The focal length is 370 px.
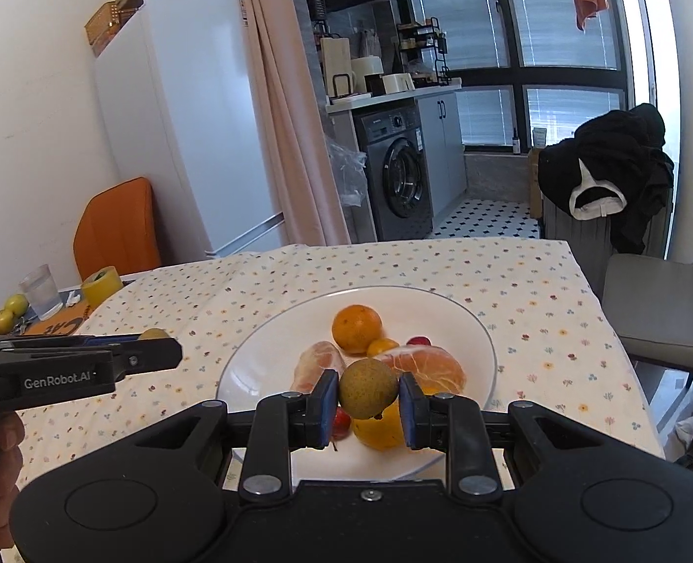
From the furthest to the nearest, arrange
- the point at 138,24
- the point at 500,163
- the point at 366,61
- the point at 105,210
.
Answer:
the point at 500,163, the point at 366,61, the point at 105,210, the point at 138,24

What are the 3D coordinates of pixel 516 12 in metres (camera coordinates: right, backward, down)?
(1.124, -1.818, -1.878)

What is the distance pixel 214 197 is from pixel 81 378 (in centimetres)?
103.4

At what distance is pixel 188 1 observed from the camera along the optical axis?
0.81 meters

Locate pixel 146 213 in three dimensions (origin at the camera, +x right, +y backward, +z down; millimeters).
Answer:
(-639, -1033, -218)

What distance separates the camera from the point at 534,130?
7.147ft

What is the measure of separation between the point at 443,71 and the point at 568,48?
947mm

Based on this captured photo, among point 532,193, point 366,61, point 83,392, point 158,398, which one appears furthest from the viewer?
point 532,193

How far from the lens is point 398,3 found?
7.294 ft

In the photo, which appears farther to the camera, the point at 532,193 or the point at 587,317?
the point at 532,193

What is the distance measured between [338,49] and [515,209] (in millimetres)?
1610

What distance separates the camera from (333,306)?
1.110 ft

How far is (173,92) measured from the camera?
2.852ft

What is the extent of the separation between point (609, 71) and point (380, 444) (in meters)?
2.65

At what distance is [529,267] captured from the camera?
1.250ft

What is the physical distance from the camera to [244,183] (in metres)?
1.15

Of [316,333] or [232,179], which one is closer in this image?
[316,333]

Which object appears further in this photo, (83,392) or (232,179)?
(232,179)

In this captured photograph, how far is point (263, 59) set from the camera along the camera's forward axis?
3.497 ft

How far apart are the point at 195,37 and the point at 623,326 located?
1.40m

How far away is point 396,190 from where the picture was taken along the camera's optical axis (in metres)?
1.84

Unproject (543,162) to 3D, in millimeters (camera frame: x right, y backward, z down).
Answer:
(585, -948, -366)

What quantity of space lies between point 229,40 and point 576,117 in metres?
2.25
